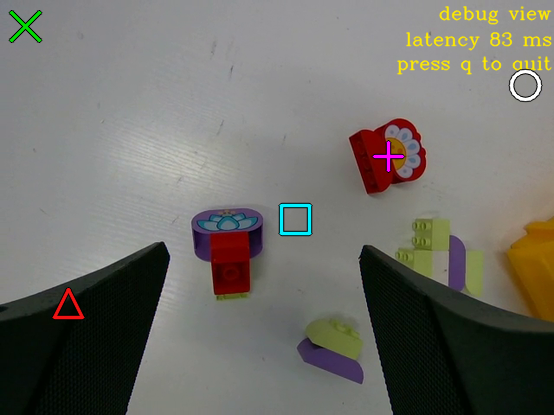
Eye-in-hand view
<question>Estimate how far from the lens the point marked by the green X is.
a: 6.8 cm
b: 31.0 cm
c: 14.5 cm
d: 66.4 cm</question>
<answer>b</answer>
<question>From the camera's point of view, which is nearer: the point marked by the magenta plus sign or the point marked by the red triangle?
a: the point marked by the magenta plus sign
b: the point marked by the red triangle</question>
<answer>b</answer>
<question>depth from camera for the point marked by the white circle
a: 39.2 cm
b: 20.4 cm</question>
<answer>a</answer>
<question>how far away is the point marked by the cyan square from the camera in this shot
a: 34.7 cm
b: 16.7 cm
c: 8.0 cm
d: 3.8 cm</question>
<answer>a</answer>
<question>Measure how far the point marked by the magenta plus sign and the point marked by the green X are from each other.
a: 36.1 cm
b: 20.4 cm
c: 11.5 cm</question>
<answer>a</answer>
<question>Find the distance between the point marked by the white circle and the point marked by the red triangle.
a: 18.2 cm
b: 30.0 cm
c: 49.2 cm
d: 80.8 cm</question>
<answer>c</answer>
